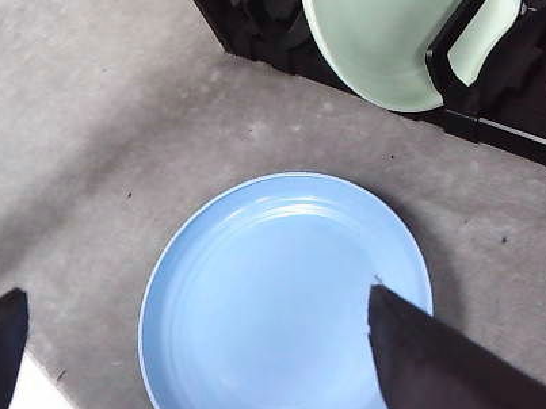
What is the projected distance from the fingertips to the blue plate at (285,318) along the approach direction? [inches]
9.3
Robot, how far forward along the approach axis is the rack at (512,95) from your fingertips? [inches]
11.7
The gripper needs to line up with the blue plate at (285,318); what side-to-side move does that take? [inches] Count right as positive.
2.3
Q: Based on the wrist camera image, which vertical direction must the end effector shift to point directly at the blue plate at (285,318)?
down
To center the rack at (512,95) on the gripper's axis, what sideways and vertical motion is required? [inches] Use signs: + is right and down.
8.3, 1.4
